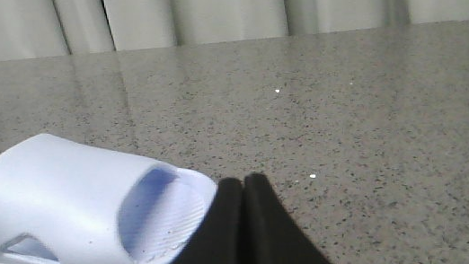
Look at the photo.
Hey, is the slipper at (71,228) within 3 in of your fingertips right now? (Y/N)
N
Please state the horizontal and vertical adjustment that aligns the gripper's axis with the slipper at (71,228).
3.2 in to the left / 2.6 in down
